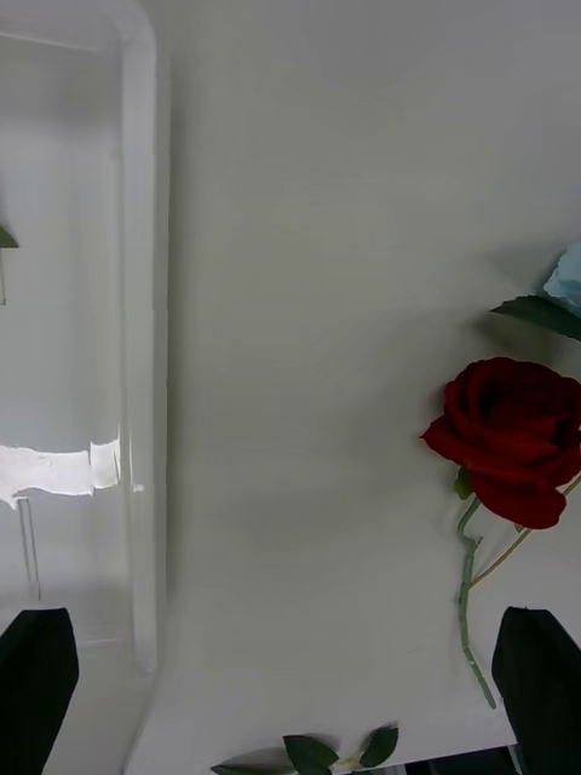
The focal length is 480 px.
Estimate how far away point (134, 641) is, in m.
0.273
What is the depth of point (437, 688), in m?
0.401
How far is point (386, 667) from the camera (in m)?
0.377
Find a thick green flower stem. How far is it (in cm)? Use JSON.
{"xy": [471, 547], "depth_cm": 34.3}
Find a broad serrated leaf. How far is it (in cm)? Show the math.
Pixel: (381, 744)
Edges: (371, 766), (389, 726)
Size in the image = √((389 - 371)² + (766 - 726)²) = 44 px
True size ≈ 3.7 cm
Depth = focal length × true size / size in the image = 480 × 3.7 / 44 = 40.4 cm
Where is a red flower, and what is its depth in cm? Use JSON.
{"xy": [515, 437], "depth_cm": 23.8}
